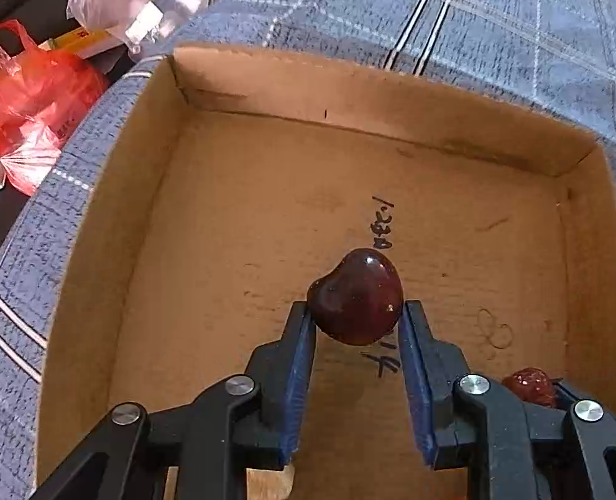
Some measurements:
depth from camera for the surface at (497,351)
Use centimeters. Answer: About 13.8 centimeters.
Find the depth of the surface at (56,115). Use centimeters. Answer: About 43.3 centimeters.
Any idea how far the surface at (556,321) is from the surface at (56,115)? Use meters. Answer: About 0.592 meters.
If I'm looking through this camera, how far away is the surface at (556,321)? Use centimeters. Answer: About 14.3 centimeters.
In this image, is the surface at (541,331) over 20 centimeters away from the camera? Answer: No.
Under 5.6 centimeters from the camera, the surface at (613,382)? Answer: No.
